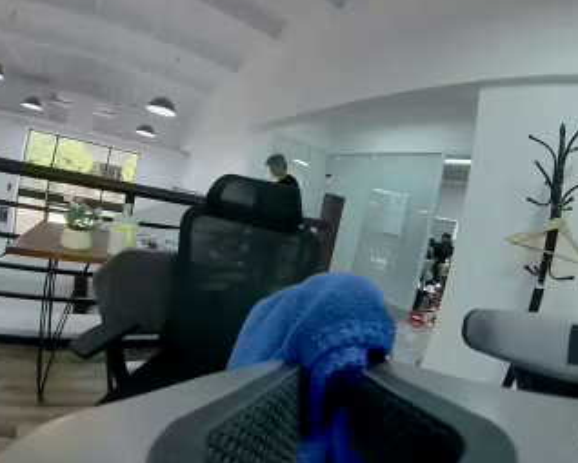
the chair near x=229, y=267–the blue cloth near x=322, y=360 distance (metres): 0.92
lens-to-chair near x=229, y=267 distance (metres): 0.98
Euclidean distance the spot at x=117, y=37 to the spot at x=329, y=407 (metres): 5.86
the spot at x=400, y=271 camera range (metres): 3.82
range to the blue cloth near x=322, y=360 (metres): 0.09
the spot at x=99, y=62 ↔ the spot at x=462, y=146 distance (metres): 6.66
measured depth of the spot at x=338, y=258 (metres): 4.83
